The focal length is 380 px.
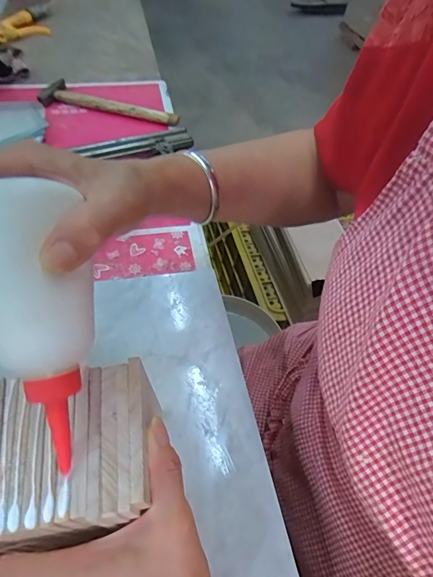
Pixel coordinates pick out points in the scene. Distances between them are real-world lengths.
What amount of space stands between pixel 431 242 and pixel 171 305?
0.283m

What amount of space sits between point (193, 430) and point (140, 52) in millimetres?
843

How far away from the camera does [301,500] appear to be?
361mm

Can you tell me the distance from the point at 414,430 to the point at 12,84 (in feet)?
2.775

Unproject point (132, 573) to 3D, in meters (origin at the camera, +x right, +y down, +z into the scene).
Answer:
(-0.048, 0.162, 0.218)

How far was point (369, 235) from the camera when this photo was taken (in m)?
0.231

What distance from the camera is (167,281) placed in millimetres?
439

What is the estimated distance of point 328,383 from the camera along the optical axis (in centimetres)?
23.9

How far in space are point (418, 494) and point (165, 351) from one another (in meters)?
0.256

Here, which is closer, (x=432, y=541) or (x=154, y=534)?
(x=432, y=541)

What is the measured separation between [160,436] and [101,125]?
0.587 metres

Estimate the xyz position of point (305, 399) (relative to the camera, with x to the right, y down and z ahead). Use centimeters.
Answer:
(9.2, 11.6, 39.9)

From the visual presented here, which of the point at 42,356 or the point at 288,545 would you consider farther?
the point at 288,545

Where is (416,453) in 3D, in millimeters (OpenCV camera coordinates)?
(97, 81, 187)

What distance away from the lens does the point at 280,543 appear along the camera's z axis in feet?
0.968

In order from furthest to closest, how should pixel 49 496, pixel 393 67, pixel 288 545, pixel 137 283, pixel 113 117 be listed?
pixel 113 117
pixel 137 283
pixel 288 545
pixel 393 67
pixel 49 496

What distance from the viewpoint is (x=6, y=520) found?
0.199m

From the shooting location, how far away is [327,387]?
0.241m

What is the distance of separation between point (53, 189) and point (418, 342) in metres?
0.203

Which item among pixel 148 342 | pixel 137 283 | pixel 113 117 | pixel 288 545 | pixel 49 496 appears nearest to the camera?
pixel 49 496

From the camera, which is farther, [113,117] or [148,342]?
[113,117]

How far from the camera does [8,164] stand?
8.22 inches

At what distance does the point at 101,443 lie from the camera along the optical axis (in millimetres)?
226
